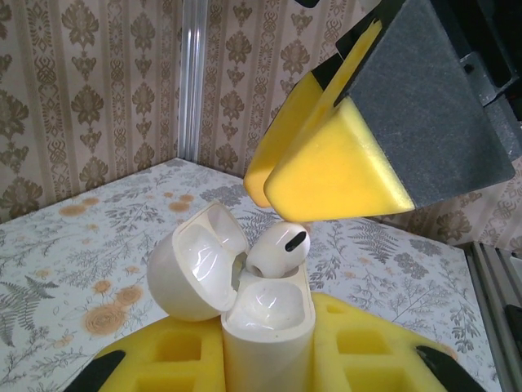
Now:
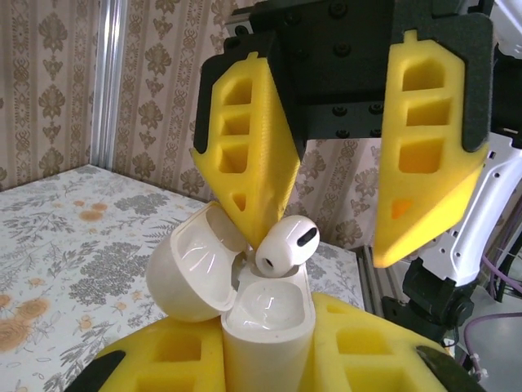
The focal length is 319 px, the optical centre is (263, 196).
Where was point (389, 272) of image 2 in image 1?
[510, 274]
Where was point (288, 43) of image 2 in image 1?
moved
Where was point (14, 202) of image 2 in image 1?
[114, 194]
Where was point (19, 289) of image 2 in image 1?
[117, 276]
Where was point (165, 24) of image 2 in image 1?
[245, 9]
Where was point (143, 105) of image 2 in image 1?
[225, 96]
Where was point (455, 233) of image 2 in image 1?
out of view
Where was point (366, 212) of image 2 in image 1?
[477, 202]
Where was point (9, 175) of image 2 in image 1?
[110, 169]
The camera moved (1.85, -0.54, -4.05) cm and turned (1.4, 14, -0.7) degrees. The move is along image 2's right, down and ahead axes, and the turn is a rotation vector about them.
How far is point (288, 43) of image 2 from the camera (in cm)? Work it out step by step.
In image 1: it moved, so can't triangulate
Depth ≈ 12.4 cm
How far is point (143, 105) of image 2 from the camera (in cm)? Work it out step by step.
In image 1: (225, 96)
Lens distortion: small
Without the rotation = (225, 96) rotated by (-1.4, -14, 0.7) degrees = (144, 98)
Parallax in y = 98 - 105 = -7 px, too small to triangulate
Depth ≈ 79.8 cm
